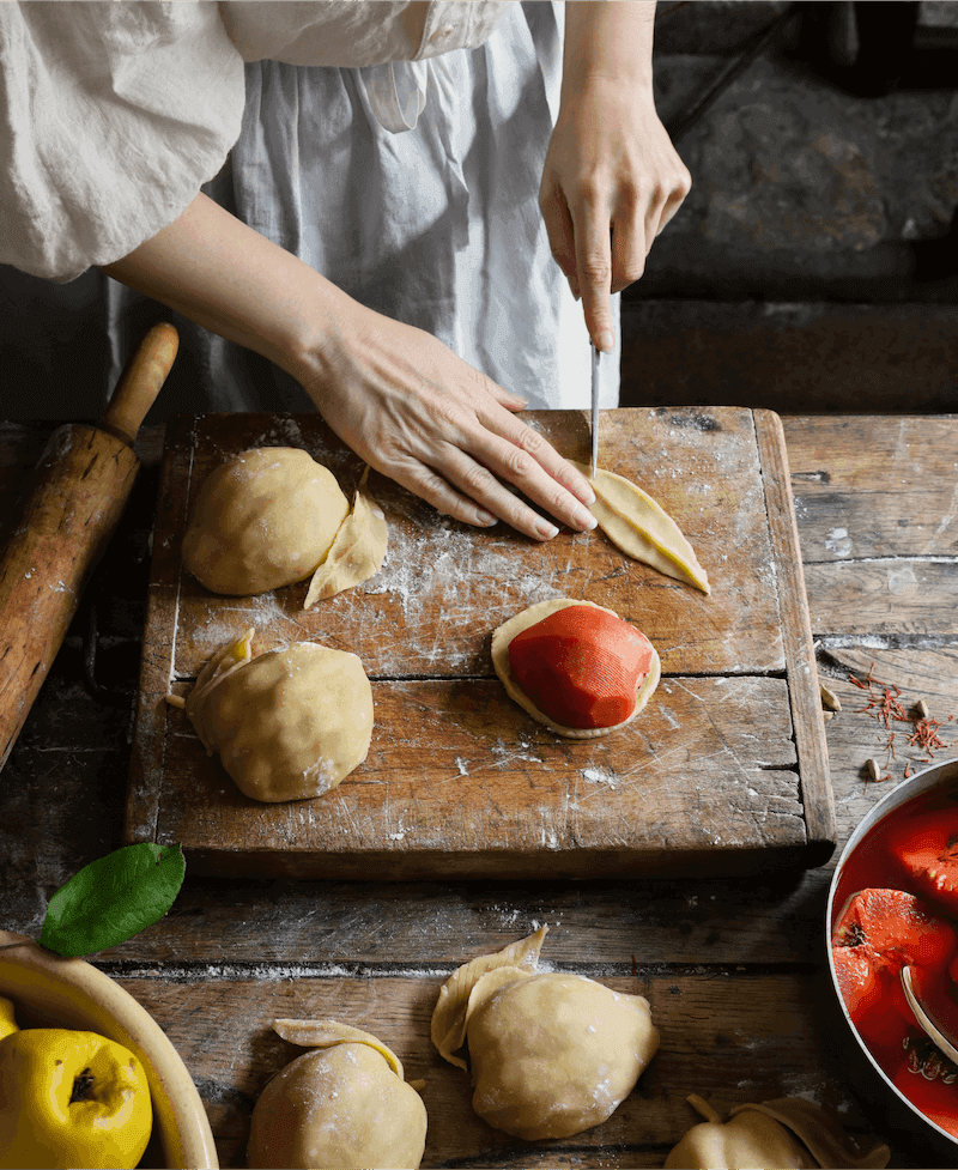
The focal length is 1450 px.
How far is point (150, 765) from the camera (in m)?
0.833
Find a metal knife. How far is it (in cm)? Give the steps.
Pixel: (595, 408)
Endpoints: (594, 478), (595, 346)
Apparent size = sqrt((595 - 594)**2 + (478 - 346)**2) = 132 px
Physical size ~ 8.3 cm
Distance = focal length * physical size / apparent size = 1450 * 8.3 / 132 = 91.2 cm
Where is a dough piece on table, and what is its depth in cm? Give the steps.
Pixel: (543, 1042)
Endpoints: (440, 996), (634, 1083)
Apparent size = sqrt((634 - 440)**2 + (1083 - 996)**2) = 213 px
Physical size ~ 11.1 cm
Distance = focal length * physical size / apparent size = 1450 * 11.1 / 213 = 75.6 cm
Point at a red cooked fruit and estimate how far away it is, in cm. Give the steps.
Pixel: (581, 666)
Endpoints: (509, 655), (646, 676)
Apparent size = sqrt((646 - 509)**2 + (676 - 655)**2) = 139 px
Physical size ~ 7.9 cm
Distance = focal length * physical size / apparent size = 1450 * 7.9 / 139 = 82.4 cm
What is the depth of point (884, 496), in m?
0.947
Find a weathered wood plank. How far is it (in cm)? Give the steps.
Pixel: (473, 711)
Endpoints: (143, 707), (808, 659)
Apparent size = sqrt((808 - 143)**2 + (707 - 659)**2) = 667 px
Physical size ~ 39.2 cm
Distance = focal length * physical size / apparent size = 1450 * 39.2 / 667 = 85.2 cm
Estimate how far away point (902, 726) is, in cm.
87.2
